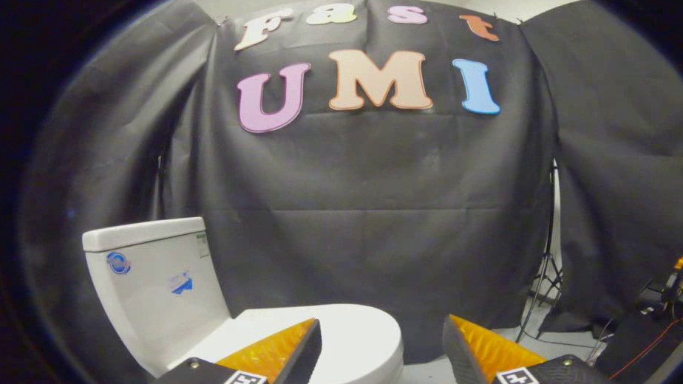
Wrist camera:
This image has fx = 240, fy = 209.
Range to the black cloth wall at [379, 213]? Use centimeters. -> 79 cm
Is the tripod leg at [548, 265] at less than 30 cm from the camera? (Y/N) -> N
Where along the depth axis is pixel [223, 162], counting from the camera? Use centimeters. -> 89 cm
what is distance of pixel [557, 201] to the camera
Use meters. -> 0.73 m
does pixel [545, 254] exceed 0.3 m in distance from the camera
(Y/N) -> Y
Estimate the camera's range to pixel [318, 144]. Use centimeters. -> 84 cm
